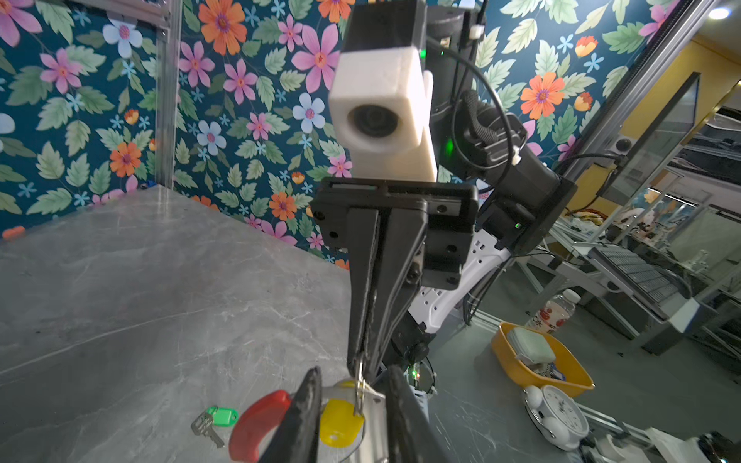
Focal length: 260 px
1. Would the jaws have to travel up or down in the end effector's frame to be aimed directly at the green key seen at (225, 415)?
down
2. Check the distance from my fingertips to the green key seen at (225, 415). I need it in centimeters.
40.1
